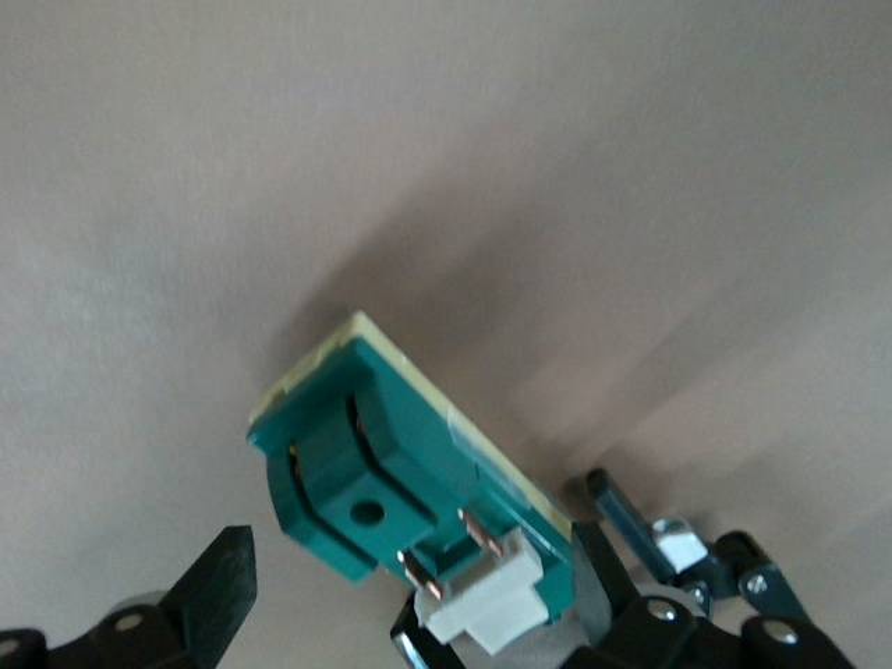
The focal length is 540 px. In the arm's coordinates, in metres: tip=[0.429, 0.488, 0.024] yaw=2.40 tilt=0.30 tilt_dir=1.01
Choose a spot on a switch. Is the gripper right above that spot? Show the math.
Switch: pixel (370, 467)
Going straight down, the gripper lands at: (413, 533)
Offset right in the image ≈ -0.010 m
Offset up in the image ≈ 0.038 m
Image right, in the arm's axes = (cos(yaw), sin(yaw)) = (cos(2.40), sin(2.40)) = (-0.737, 0.675)
Image up, in the arm's axes = (-sin(yaw), cos(yaw)) = (-0.675, -0.737)
Move = offset right × image right + offset up × image up = -0.010 × (-0.737, 0.675) + 0.038 × (-0.675, -0.737) = (-0.018, -0.035) m
New position = tip + move = (0.429, 0.488) + (-0.018, -0.035) = (0.411, 0.453) m
Distance to move = √((-0.018)² + (-0.035)²) = 0.039 m
Lined up (within 0.02 m)? 0.039 ≥ 0.02, so no
